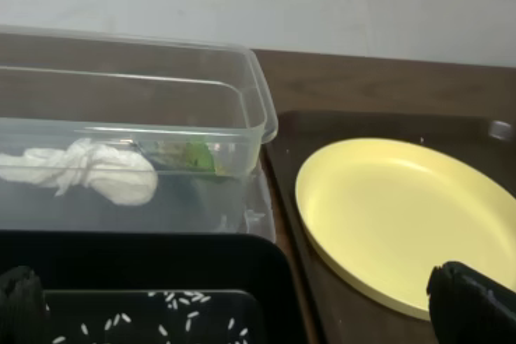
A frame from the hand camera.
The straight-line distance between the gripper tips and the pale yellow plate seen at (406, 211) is 12.0 in.
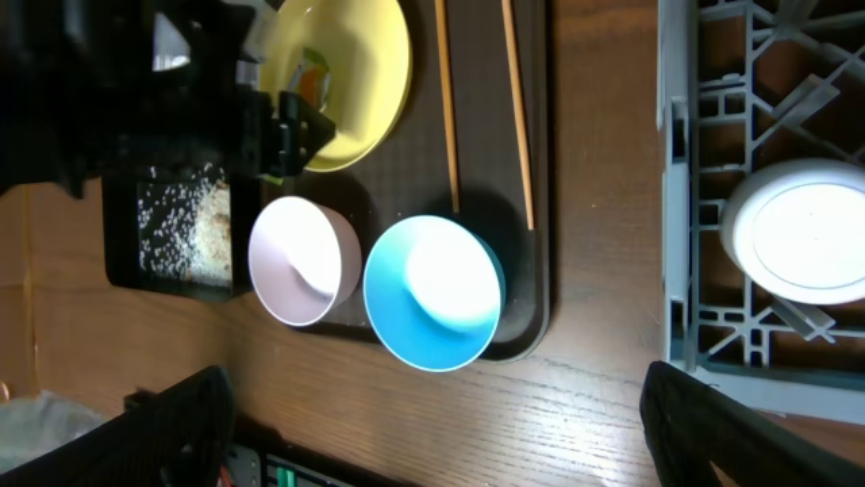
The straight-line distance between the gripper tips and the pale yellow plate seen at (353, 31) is 15.5 in.
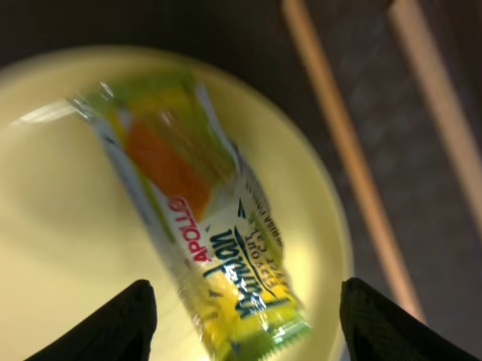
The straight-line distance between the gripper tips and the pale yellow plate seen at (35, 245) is 3.9 in.
